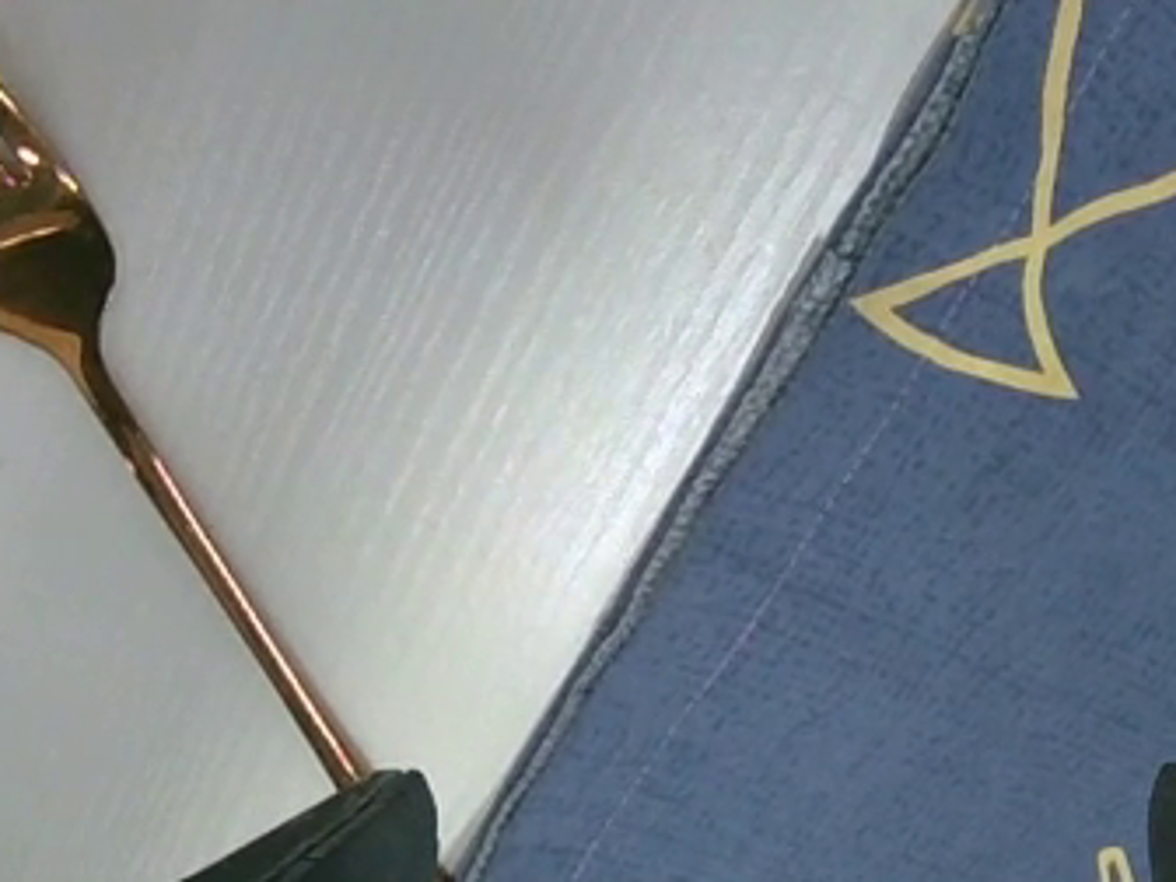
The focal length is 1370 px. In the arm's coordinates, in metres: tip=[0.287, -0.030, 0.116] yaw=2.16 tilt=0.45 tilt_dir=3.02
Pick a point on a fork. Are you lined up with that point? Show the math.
Fork: pixel (1, 218)
Where the gripper would land: (611, 450)
Gap right in the image ≈ -0.083 m
Gap up in the image ≈ 0.047 m
Image right, in the arm's axes = (cos(yaw), sin(yaw)) = (cos(2.16), sin(2.16)) = (-0.556, 0.831)
Image up, in the arm's axes = (-sin(yaw), cos(yaw)) = (-0.831, -0.556)
Move = gap right · image right + gap up · image up = -0.083 · (-0.556, 0.831) + 0.047 · (-0.831, -0.556) = (0.007, -0.095) m
Goal = tip + move = (0.287, -0.030) + (0.007, -0.095) = (0.294, -0.125) m
Distance to move = √(0.007² + (-0.095)²) = 0.095 m
Lined up (within 0.02 m)? 0.095 ≥ 0.02, so no
